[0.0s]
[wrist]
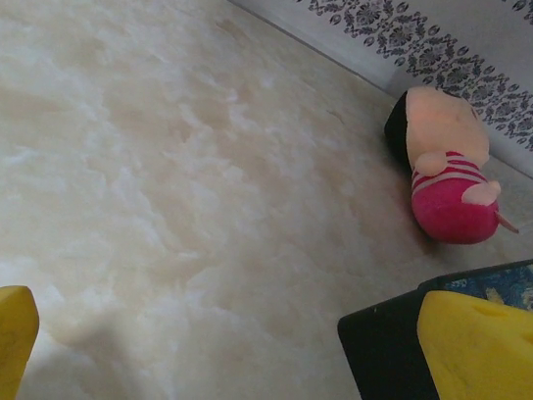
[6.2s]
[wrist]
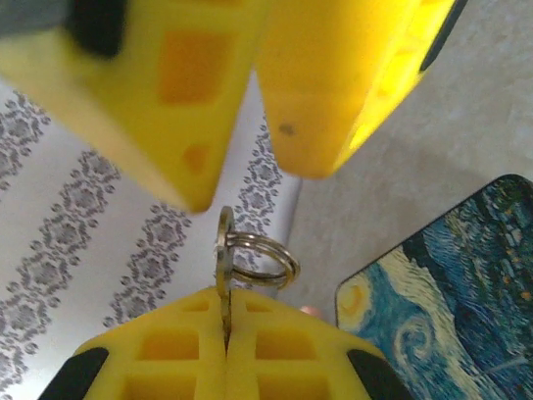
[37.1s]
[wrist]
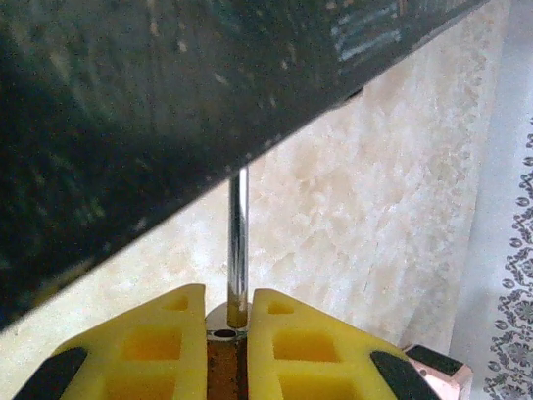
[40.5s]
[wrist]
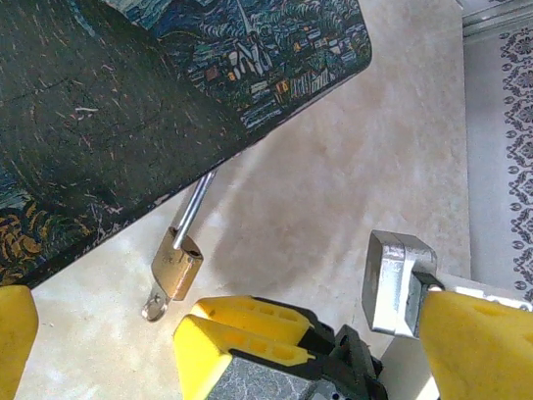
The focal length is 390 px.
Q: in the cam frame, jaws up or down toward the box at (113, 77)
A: up
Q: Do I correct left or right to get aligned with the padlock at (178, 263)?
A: left
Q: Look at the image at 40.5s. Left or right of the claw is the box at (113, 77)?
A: left
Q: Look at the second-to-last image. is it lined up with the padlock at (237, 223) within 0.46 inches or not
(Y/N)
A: N
